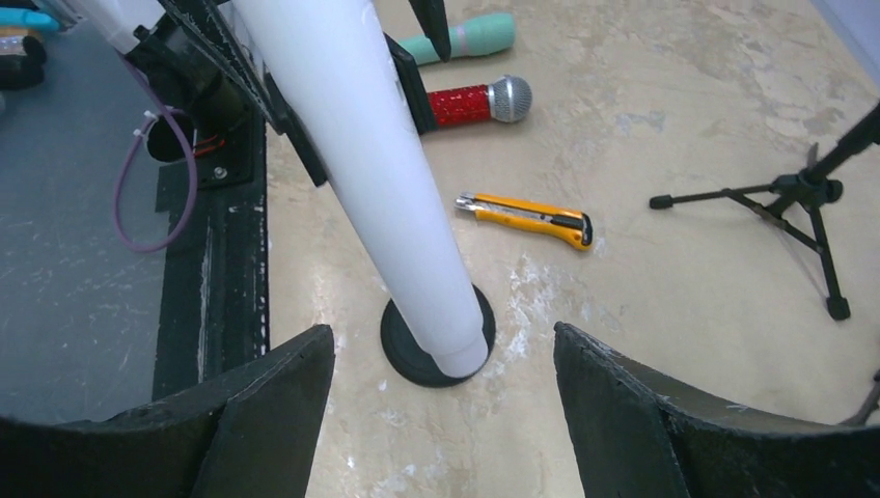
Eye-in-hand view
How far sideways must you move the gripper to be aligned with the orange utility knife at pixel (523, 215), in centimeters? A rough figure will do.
8 cm right
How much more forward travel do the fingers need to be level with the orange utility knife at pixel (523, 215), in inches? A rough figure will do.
roughly 10 in
